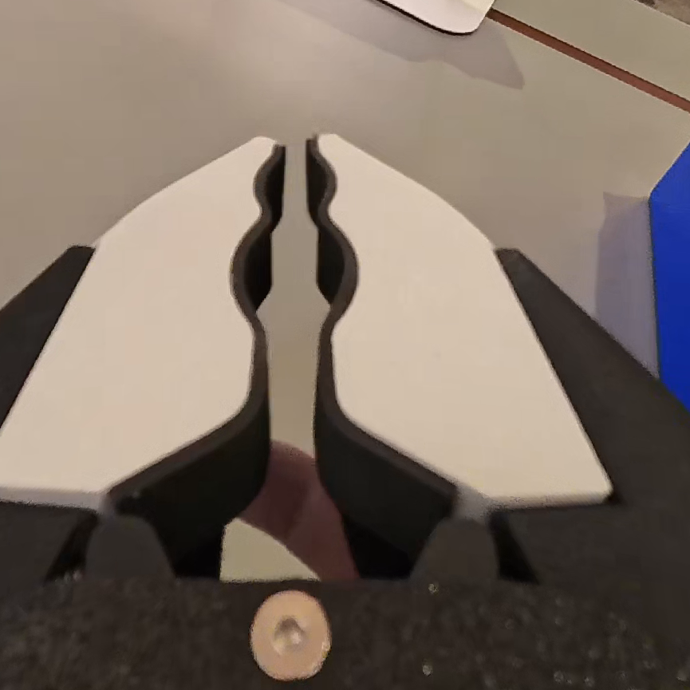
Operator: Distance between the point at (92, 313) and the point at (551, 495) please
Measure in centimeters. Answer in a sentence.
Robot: The distance is about 5.7 cm.
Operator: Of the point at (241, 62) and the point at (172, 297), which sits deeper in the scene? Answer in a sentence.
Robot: I'd go with the point at (241, 62).
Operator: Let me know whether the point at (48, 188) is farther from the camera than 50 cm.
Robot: no
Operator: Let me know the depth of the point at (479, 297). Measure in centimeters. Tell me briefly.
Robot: Estimated at 8.9 cm.
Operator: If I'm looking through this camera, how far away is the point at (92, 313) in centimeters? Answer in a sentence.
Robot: It's 8.3 cm away.
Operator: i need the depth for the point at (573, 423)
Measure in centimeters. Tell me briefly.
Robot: Close to 7.6 cm.
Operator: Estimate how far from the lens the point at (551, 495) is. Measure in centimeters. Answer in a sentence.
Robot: That's 7.0 cm.
